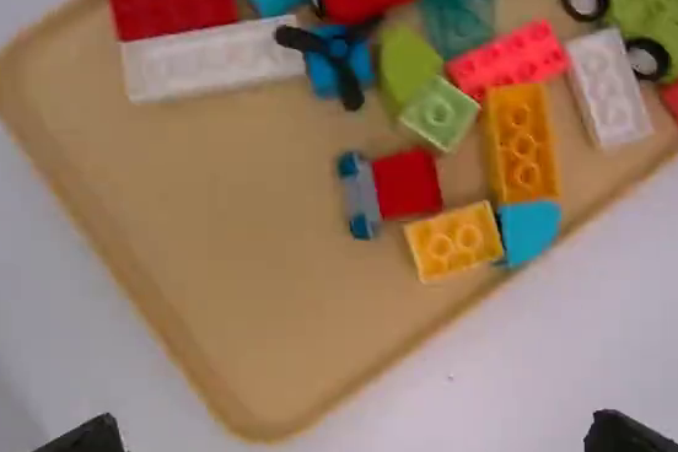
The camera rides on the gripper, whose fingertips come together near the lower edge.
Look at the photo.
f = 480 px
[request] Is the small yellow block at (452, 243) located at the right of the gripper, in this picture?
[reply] Yep.
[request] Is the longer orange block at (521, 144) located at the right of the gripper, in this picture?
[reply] Yep.
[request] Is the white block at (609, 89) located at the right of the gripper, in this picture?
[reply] Yep.
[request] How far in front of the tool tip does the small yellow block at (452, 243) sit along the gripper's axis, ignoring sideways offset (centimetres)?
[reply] Around 16.9 centimetres.
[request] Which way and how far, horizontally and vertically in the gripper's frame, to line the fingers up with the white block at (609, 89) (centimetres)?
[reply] Right by 14.6 centimetres, then up by 4.3 centimetres.
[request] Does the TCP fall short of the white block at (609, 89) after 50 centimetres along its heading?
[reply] Nope.
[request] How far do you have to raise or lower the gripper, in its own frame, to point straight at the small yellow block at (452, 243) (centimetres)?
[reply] Down by 3.2 centimetres.
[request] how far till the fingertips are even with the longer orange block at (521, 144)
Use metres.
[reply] Around 0.197 metres.
